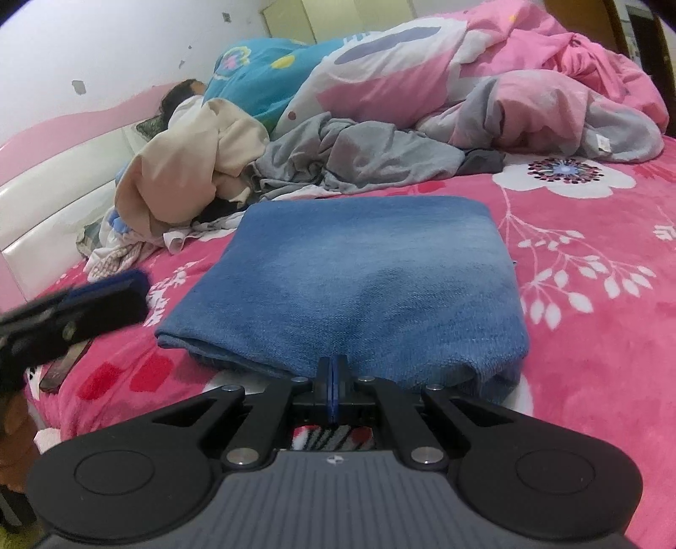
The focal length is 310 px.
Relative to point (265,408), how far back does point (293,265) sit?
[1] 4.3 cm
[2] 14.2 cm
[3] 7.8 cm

2

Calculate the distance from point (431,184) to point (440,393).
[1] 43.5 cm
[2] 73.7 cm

1

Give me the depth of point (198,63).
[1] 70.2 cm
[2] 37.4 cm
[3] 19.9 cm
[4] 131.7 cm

4

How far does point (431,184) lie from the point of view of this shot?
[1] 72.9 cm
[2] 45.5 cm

2

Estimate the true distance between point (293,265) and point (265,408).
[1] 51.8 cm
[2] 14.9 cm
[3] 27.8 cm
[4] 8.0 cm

2

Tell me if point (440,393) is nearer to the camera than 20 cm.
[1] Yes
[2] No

1

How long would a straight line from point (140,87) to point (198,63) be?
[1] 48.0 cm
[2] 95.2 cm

1

